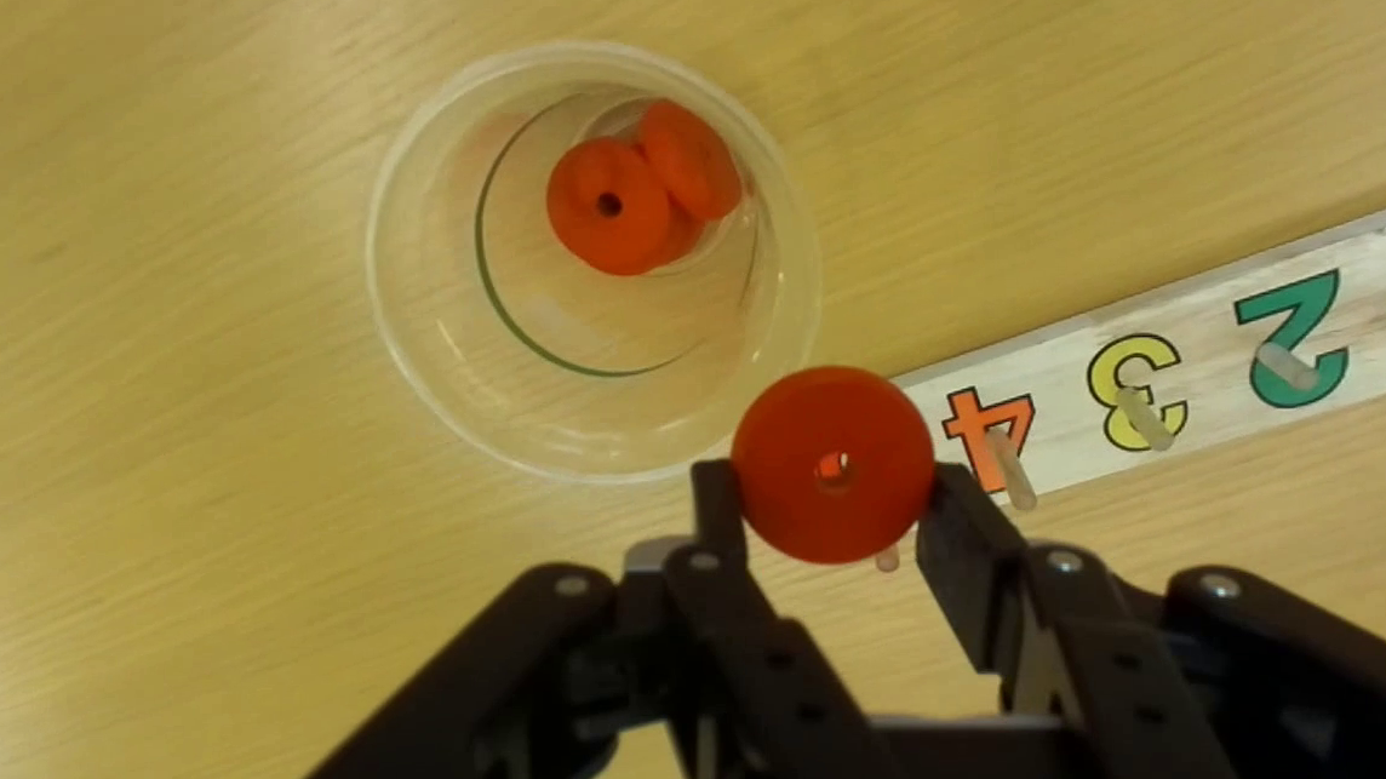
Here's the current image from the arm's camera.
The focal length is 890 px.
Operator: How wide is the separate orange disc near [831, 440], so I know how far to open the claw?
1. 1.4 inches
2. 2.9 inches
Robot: 1.
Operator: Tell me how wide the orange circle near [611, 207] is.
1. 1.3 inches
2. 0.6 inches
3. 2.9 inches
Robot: 1.
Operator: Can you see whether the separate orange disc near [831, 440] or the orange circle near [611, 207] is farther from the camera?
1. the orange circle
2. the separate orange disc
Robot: 1.
